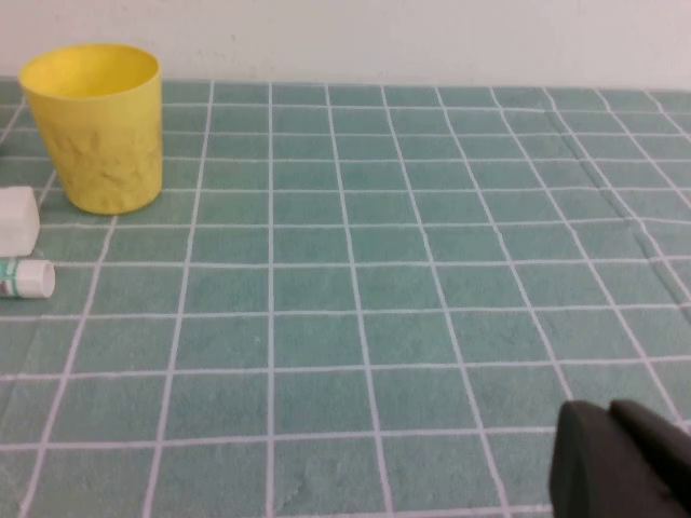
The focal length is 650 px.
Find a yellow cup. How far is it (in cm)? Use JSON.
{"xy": [95, 128], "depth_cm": 36.9}
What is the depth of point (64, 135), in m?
0.372
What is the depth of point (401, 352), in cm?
34.8
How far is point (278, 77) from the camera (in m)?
0.596
